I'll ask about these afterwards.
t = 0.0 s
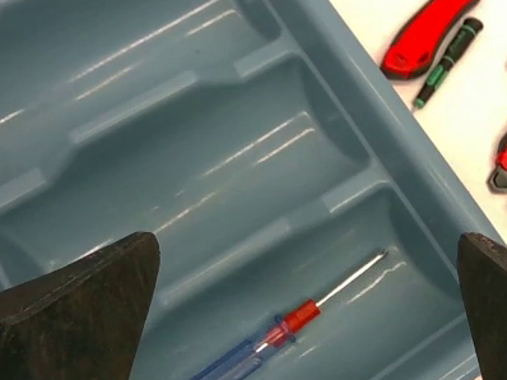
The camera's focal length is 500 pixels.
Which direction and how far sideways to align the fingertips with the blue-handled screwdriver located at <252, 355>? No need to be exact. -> The lateral offset of the blue-handled screwdriver located at <252, 355> from the gripper fingertips is 0.04 m left.
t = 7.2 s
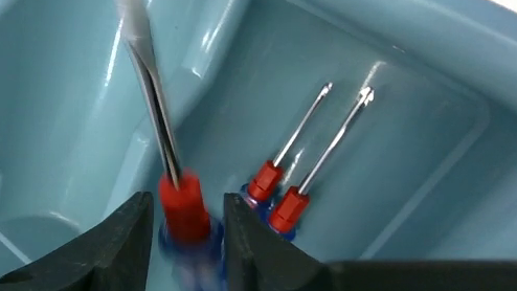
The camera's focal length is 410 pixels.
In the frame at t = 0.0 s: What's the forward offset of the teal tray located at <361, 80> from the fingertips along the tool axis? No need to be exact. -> Looking down the gripper's axis, the fingertips are behind the teal tray located at <361, 80> by 0.18 m.
